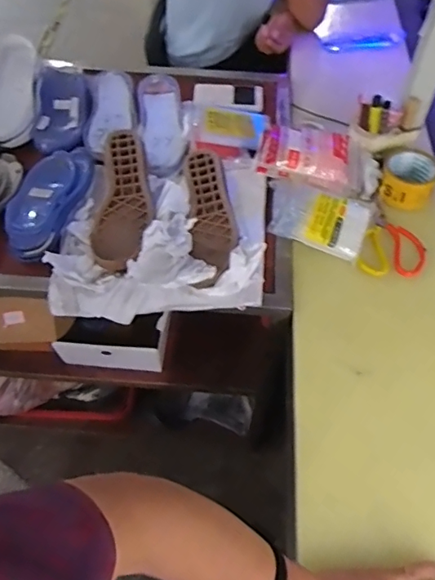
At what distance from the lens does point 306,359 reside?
28.12 inches

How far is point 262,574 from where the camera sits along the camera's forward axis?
0.45m

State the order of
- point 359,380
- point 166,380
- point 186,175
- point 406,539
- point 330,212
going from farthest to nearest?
point 166,380
point 186,175
point 330,212
point 359,380
point 406,539

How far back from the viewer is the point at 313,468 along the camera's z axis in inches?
26.26

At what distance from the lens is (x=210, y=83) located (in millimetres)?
1032

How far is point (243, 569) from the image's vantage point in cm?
44.4

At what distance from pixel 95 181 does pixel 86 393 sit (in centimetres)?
56.8

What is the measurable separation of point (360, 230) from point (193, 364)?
0.43 meters

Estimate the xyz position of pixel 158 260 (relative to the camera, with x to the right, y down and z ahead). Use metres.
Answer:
(-0.086, -0.044, 0.738)

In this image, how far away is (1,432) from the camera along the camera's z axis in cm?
130.4

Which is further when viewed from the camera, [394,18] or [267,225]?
[394,18]

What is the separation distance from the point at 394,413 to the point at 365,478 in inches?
3.59

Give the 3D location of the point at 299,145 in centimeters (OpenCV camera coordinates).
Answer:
(13.7, -24.2, 84.0)

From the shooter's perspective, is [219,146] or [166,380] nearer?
[219,146]

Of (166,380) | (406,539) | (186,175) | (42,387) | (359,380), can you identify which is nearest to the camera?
(406,539)

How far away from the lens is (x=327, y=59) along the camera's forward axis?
112.4 centimetres

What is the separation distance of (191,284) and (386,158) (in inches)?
17.02

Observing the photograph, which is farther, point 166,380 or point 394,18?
point 394,18

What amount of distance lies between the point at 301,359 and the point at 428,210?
1.158 ft

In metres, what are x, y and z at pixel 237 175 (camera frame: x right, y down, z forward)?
(0.035, -0.204, 0.892)

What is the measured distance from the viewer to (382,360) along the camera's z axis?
695 mm

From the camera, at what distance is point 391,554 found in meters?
0.60

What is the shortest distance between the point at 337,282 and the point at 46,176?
1.679ft
